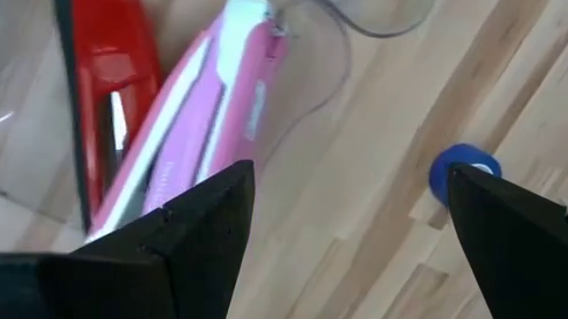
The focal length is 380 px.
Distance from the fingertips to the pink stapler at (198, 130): 127 mm.
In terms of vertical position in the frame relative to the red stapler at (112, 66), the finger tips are further down.
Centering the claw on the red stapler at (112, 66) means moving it 133 mm left and 9 mm up.
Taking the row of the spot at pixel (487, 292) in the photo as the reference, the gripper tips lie above it.
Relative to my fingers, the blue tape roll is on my right.
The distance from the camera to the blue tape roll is 336 mm.
